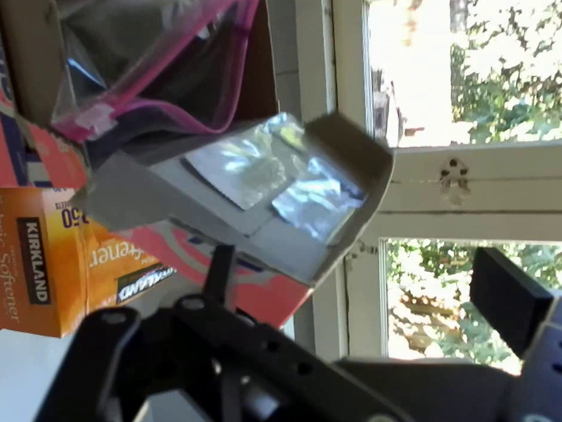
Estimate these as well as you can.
(1) Range to the Kirkland fabric softener box at pixel (0,253) (cm)?
Solution: 28.3
(2) Is the spot at (113,19) more remote from the camera than the spot at (423,317)?
Solution: No
(3) Checking: how far is the spot at (252,61) from my camera right now (cm)?
Solution: 37.4
(4) Give me the range from the camera to the pink zip at pixel (125,62). (Unit: cm)
Solution: 19.9
(5) Which of the two, the spot at (498,47) or the spot at (146,343), is further from the camera?
Solution: spot at (498,47)
(6) What's the depth to the spot at (554,355) (cm)?
Solution: 9.0
(7) From where this photo was taken, how far away is the spot at (99,319) (cm)?
Solution: 10.4
(8) how far is it the spot at (99,319) to the Kirkland fabric softener box at pixel (0,253)
(Unit: cm)
Solution: 22.7
